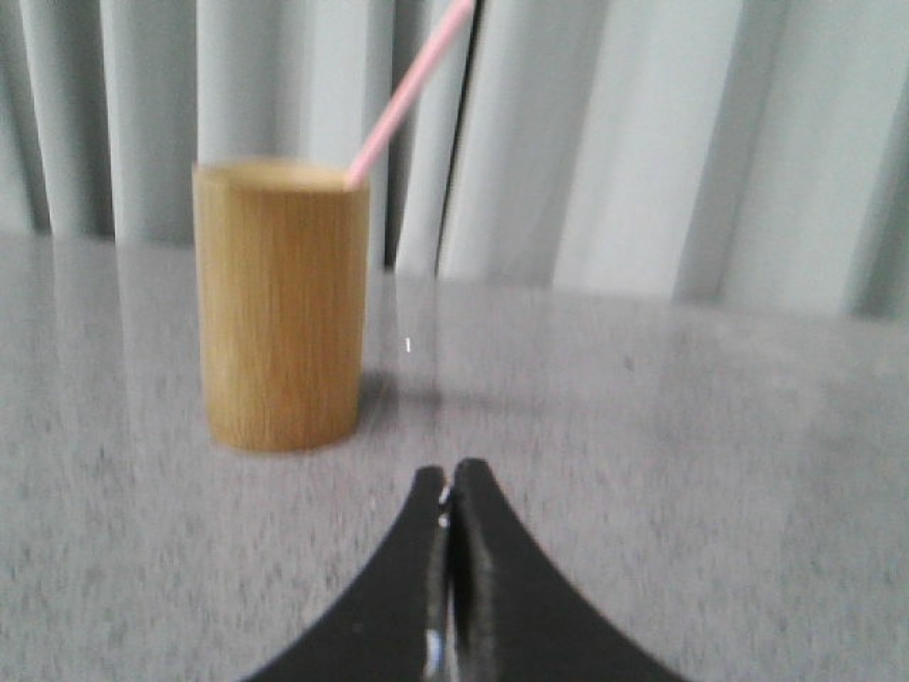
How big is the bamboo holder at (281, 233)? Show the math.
True span ≈ 15.0 cm
Edges: (280, 161), (280, 449)
Apparent span = 449 − 161 = 288 px
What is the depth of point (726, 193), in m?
0.678
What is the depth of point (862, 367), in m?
0.545
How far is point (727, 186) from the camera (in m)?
0.676
